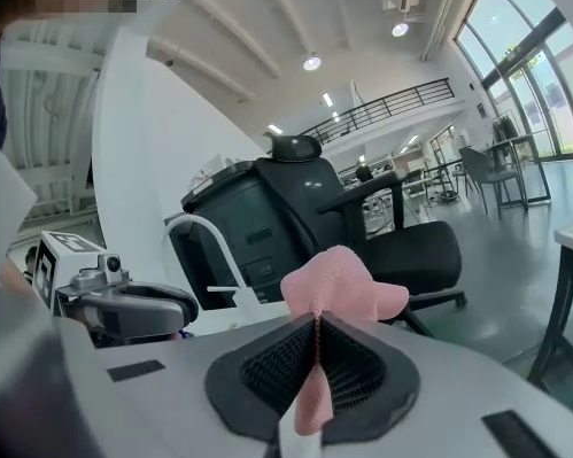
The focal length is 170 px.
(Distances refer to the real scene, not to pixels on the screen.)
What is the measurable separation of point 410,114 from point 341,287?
5.823 meters

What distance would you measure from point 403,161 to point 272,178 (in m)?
5.907

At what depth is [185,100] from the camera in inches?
80.24

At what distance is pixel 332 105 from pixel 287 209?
5.763m

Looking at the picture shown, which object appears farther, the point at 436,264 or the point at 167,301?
the point at 436,264

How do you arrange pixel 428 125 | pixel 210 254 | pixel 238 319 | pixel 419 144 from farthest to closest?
pixel 419 144 → pixel 428 125 → pixel 210 254 → pixel 238 319

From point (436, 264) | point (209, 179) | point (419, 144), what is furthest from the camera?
point (419, 144)

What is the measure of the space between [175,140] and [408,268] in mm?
2478

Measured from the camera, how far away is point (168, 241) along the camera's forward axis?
0.730 meters

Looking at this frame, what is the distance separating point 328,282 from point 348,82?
614.7 cm

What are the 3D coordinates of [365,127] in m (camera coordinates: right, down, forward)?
(2.221, -3.000, 4.262)

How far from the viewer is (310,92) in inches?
177.33

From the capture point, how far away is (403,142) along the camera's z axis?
4695 mm

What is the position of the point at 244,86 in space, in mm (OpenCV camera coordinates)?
(-1496, -4370, 4514)

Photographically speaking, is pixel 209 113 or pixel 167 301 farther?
pixel 209 113

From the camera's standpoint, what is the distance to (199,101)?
228.9 centimetres

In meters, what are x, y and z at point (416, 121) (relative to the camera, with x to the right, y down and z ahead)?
(3.538, -3.122, 3.526)

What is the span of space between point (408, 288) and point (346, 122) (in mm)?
5775

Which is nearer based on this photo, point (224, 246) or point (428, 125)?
point (224, 246)

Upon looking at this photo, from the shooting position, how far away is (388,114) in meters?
3.940

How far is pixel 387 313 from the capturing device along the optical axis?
0.372 feet

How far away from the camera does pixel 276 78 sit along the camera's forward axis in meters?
4.330

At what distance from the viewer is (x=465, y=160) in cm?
108.5
